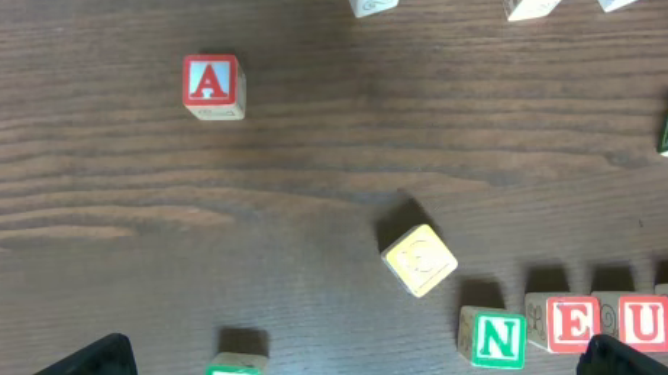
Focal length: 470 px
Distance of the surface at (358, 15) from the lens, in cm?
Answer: Around 30.6 cm
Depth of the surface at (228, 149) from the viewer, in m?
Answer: Around 0.296 m
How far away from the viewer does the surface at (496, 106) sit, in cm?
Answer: Around 30.1 cm
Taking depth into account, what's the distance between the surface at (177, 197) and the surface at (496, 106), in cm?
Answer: Around 20.9 cm
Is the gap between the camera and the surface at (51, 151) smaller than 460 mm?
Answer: Yes
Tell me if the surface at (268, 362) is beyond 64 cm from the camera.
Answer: No
